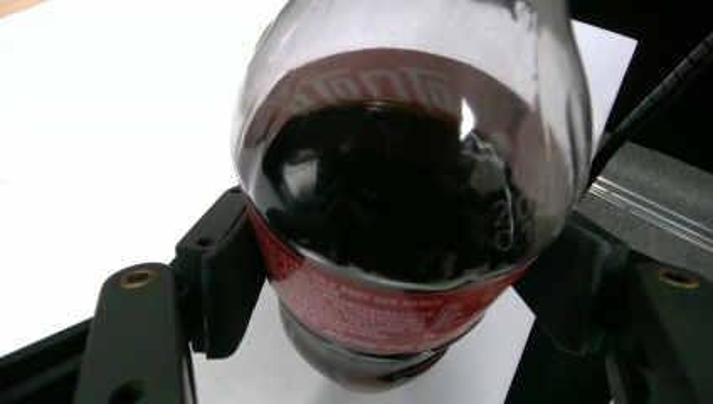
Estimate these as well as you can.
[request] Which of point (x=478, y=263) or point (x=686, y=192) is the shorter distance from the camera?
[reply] Point (x=478, y=263)
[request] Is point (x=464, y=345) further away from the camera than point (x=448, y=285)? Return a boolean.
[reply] True
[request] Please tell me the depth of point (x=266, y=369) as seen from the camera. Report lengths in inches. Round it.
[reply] Around 7 in
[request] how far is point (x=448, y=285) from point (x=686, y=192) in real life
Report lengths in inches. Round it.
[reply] Around 49 in
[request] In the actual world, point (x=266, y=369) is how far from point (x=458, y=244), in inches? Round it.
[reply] Around 6 in
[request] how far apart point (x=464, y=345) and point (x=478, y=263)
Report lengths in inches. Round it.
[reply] Around 5 in
